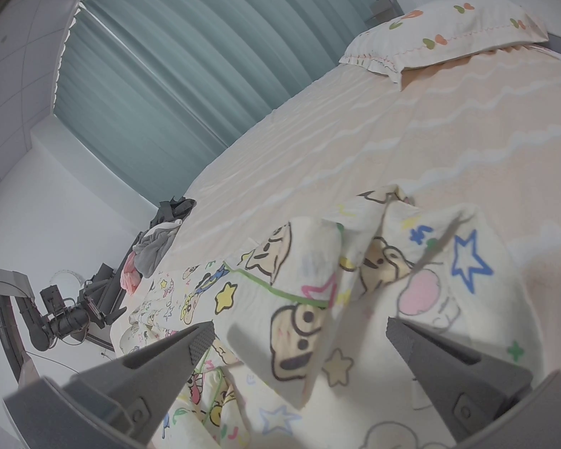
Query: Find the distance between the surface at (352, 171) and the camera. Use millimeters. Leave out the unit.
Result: 179
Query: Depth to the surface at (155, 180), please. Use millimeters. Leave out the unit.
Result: 2087
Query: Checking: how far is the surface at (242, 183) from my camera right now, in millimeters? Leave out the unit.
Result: 422
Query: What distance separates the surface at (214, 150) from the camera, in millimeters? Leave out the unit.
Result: 1680
